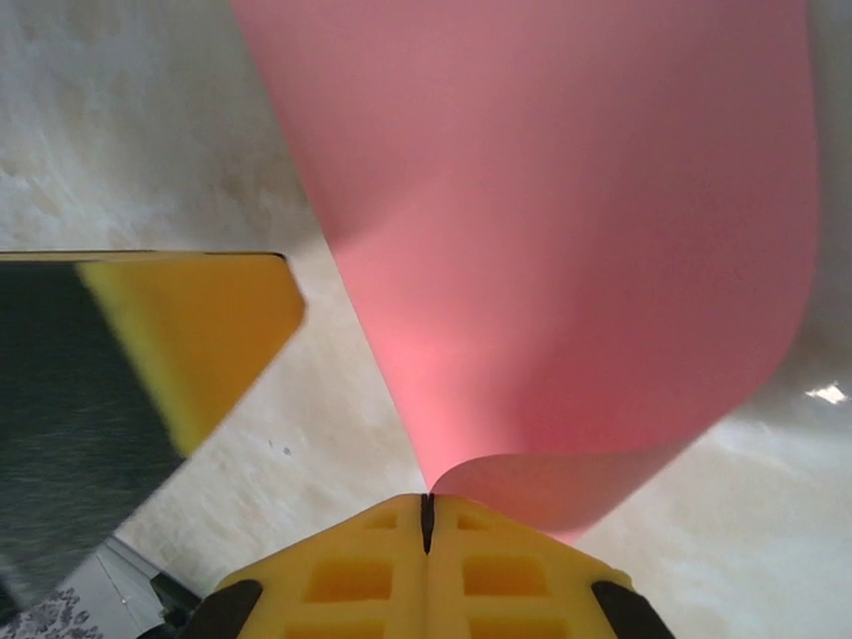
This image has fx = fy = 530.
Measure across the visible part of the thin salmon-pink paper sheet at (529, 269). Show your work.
True span ~ 10.0 cm
Edges: (340, 269), (811, 269)
Span in pixels = 811 - 340 = 471 px
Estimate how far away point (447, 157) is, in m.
0.105
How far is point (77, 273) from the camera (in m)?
0.077
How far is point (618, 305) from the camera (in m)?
0.097
